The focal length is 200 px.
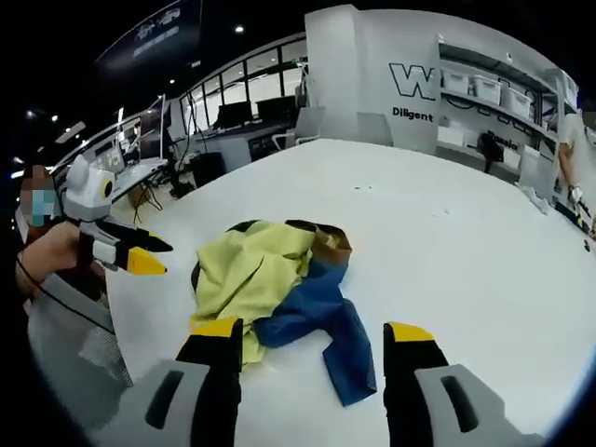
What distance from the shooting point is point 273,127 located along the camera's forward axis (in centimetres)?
208.4

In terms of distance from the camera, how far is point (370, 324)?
0.196 m

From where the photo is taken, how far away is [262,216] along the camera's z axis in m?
0.400

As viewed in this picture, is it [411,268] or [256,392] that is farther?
[411,268]

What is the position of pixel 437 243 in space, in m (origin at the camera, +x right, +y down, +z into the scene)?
(0.229, 0.021, 0.290)

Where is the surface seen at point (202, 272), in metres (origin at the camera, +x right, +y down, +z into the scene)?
(-0.137, 0.054, 0.230)

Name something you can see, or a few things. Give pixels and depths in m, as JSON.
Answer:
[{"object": "yellow cloth", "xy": [247, 270], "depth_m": 0.194}]

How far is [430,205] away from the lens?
0.394 meters

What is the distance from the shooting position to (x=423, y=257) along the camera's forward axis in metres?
0.268

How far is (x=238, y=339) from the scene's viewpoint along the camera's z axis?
3.44 inches

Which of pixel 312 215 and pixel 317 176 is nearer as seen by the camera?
pixel 312 215

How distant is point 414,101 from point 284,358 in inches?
107.56

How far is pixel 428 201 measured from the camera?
409 millimetres

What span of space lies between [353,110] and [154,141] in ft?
7.354

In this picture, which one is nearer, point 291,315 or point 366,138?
point 291,315

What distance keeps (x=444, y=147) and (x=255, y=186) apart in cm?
185.5

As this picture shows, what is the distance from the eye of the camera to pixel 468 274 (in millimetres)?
225

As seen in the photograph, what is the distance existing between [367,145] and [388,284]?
864 mm
